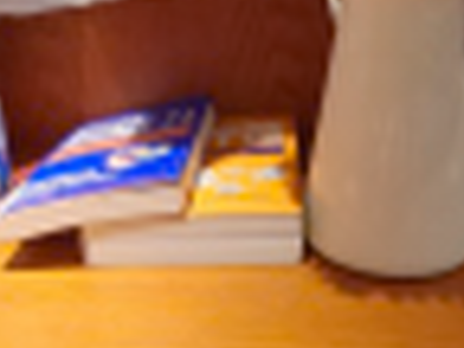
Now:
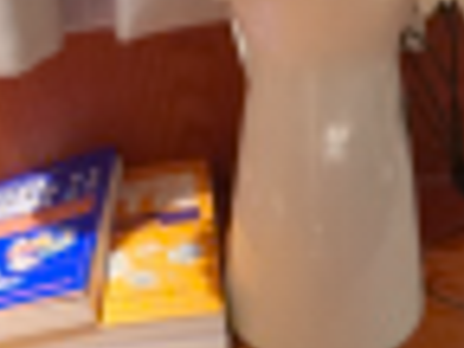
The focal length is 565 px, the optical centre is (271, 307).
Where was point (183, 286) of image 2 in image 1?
[266, 193]
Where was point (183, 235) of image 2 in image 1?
[268, 162]
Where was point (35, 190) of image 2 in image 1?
[132, 122]
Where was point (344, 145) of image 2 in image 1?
[416, 73]
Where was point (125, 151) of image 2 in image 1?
[219, 100]
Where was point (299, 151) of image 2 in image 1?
[379, 70]
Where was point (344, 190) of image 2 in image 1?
[416, 106]
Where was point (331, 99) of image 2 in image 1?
[406, 30]
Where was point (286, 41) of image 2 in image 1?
out of view
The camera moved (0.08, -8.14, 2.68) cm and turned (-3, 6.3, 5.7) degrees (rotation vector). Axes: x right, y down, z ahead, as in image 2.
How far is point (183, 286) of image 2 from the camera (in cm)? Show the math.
Match in image 1: (266, 193)
Lens distortion: small
Corrected for the turn = (266, 193) rotated by (3, -6.3, -5.7) degrees = (190, 165)
Disparity in y = 165 − 286 = -121 px
Pixels from centre = 165 − 307 = -142 px
Depth = (focal length × move down − pixels from centre × move ahead) ÷ disparity = (565 × (-8.14) − (-142) × 2.68) ÷ (-121) = (-4599.1 − (-380.56)) ÷ (-121) = -4218.54 ÷ (-121) = 34.9 cm
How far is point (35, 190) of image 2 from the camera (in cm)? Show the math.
Match in image 1: (132, 122)
Lens distortion: too large to triangulate
Depth by eye ≈ 43.5 cm
